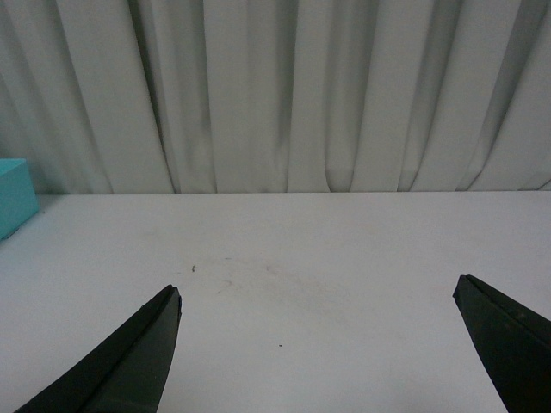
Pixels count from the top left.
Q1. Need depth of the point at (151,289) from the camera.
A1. about 47 centimeters

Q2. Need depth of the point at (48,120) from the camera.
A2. about 59 centimeters

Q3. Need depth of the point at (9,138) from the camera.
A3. about 59 centimeters

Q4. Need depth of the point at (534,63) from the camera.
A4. about 52 centimeters

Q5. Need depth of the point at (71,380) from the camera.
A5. about 7 centimeters

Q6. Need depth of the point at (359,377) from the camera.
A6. about 36 centimeters

